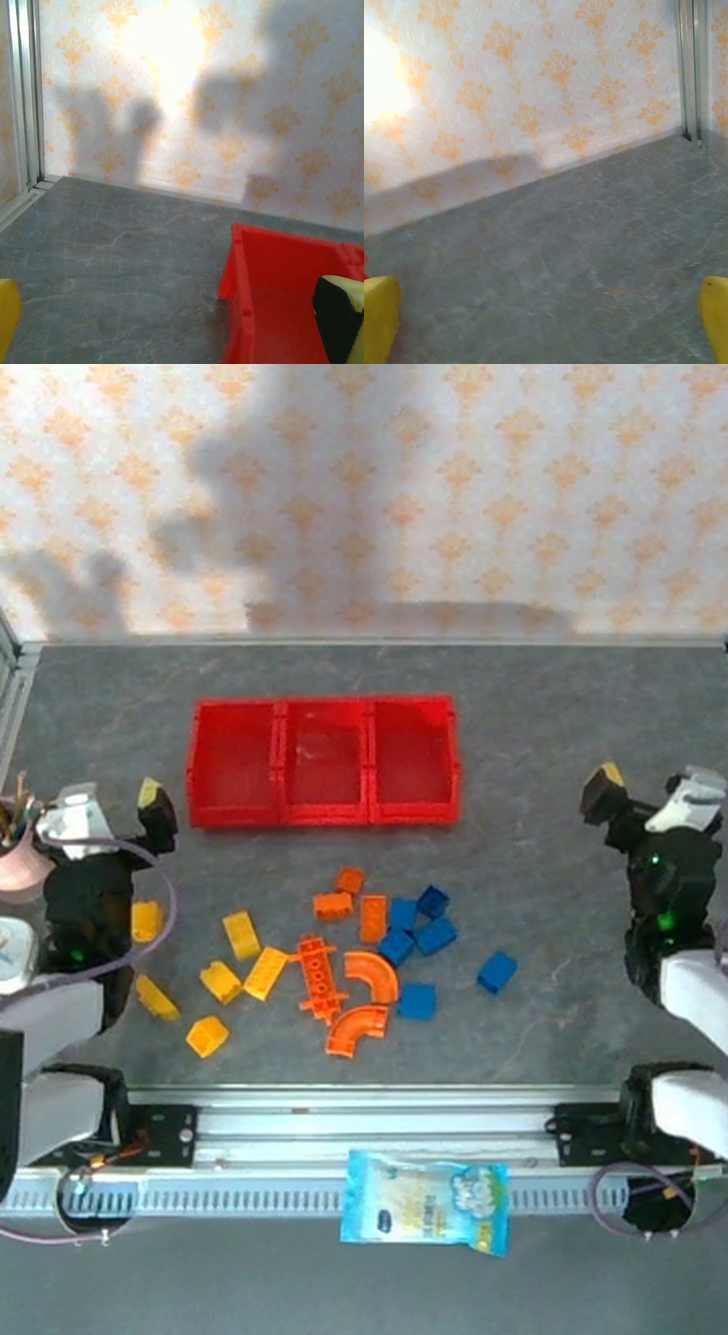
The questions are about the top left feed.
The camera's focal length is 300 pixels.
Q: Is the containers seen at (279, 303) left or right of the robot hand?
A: Right.
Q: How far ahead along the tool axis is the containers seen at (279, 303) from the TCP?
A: Around 17.3 cm.
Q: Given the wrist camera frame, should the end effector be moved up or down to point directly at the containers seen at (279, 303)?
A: Down.
